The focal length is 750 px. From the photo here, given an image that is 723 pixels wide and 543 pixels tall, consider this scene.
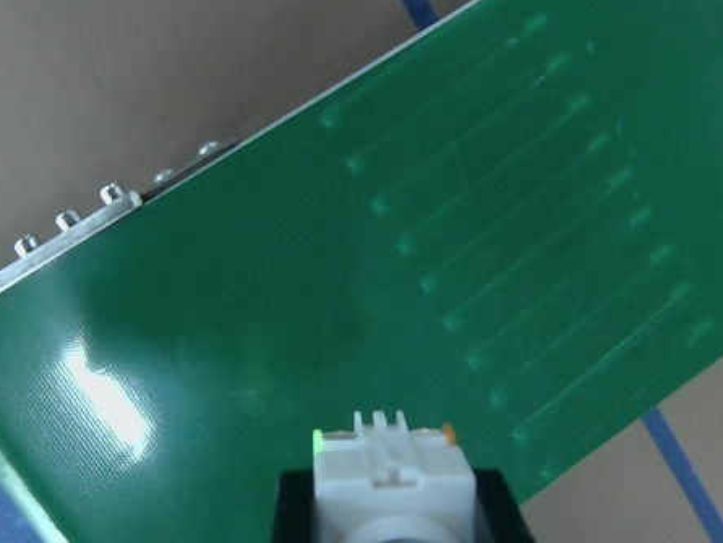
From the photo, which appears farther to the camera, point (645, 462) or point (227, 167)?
point (645, 462)

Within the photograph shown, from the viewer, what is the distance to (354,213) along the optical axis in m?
0.235

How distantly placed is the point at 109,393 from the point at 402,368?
0.091 m

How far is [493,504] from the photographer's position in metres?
0.143

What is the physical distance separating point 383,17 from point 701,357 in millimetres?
176

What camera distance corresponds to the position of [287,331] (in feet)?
0.768

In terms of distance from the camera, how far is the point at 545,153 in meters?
0.250

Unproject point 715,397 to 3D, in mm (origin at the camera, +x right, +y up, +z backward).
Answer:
(164, -59, -356)

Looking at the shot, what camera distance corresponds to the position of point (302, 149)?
0.228 metres

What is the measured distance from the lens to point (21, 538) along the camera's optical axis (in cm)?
28.7

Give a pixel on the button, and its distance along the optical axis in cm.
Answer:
(396, 521), 14.2 cm

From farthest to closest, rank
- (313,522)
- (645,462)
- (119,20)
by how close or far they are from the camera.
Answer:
(645,462) > (119,20) > (313,522)

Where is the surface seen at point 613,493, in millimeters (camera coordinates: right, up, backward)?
(114, -100, -348)

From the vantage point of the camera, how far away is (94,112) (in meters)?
0.278

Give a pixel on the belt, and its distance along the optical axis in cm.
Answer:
(488, 261), 24.9 cm

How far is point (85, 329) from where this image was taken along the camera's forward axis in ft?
0.715

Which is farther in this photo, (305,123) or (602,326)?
(602,326)

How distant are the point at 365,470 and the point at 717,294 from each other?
0.179 m

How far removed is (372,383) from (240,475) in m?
0.050
